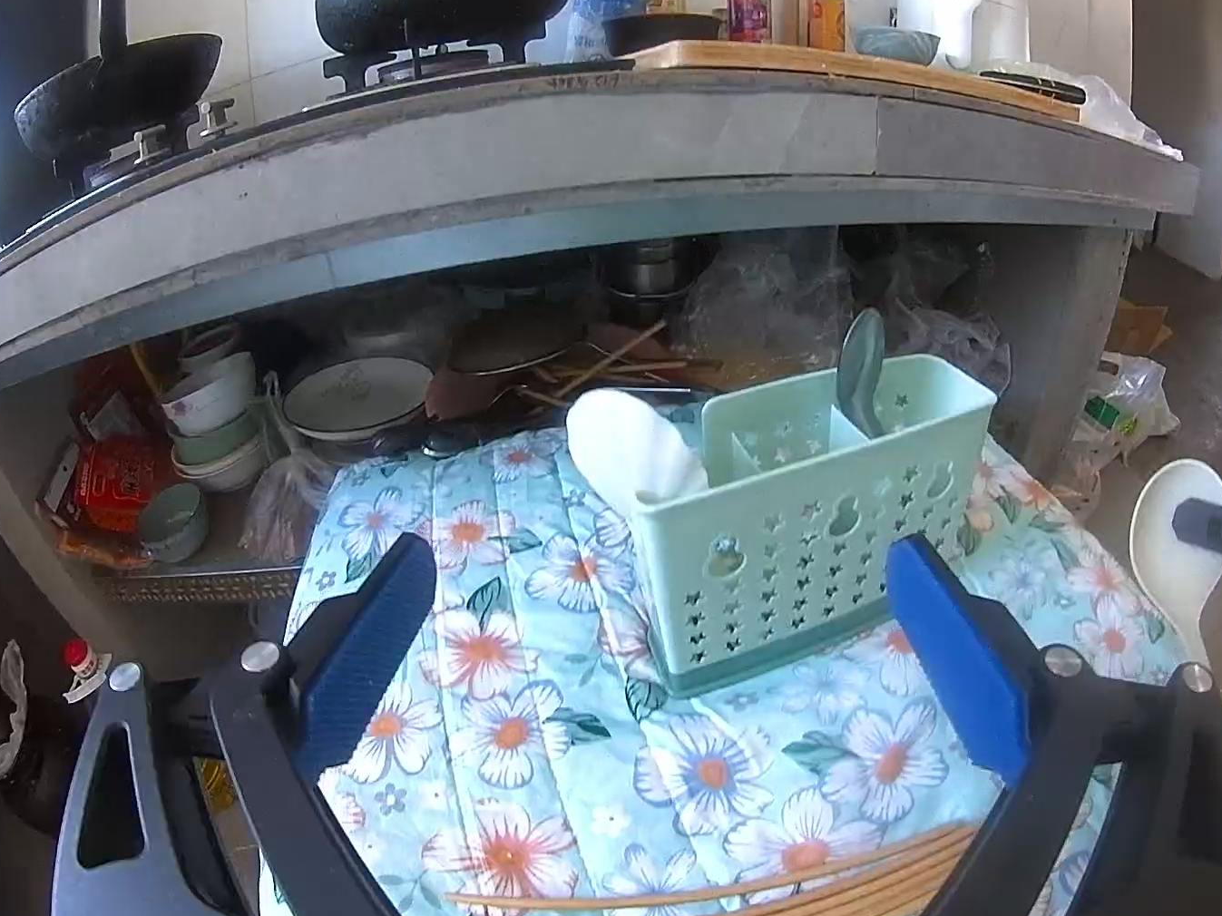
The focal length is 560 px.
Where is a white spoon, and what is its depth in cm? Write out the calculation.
Location: (632, 446)
Opposite edges: (584, 395), (670, 501)
Size in the image = sqrt((670 - 584)^2 + (501 - 395)^2) = 136 px
True size ≈ 5.3 cm
Distance = focal length * true size / size in the image = 560 * 5.3 / 136 = 21.8 cm
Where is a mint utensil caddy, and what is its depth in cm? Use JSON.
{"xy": [814, 505], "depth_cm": 22.8}
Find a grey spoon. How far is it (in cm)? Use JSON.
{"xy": [864, 369], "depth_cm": 24.6}
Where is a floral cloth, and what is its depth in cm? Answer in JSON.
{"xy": [510, 732], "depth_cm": 24.0}
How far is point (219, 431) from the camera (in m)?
0.534
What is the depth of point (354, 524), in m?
0.366
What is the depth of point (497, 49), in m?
0.496
